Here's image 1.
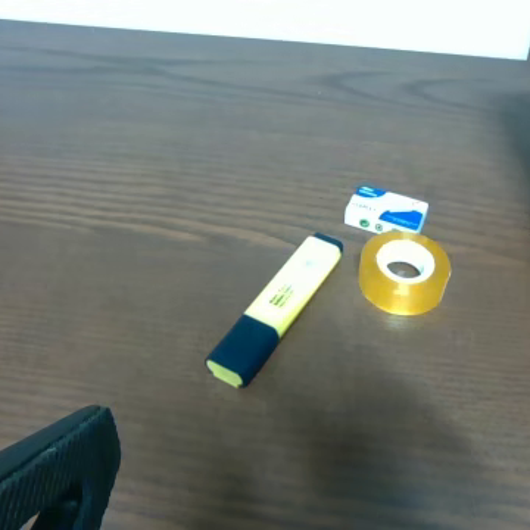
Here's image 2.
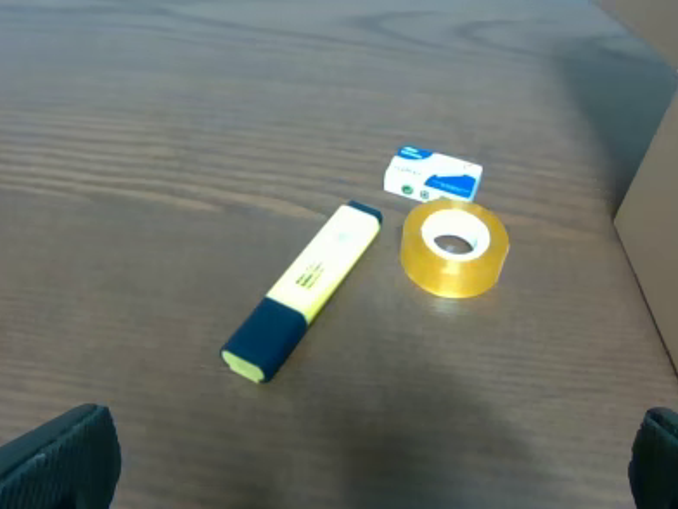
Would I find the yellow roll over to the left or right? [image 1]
right
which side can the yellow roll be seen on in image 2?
right
